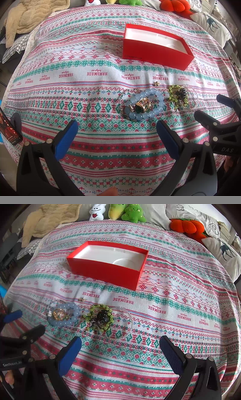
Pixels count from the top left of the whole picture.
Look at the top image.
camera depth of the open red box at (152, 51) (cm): 17.5
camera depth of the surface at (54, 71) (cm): 17.7
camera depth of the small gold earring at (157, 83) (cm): 18.1
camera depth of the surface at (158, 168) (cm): 10.2
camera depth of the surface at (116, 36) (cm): 24.5
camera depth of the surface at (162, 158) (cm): 11.1
